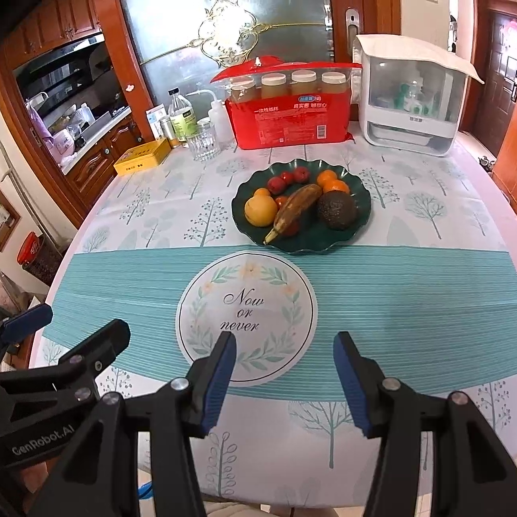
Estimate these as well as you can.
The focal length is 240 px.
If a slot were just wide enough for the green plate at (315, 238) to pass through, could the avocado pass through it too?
Yes
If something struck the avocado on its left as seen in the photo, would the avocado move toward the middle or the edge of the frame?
The edge
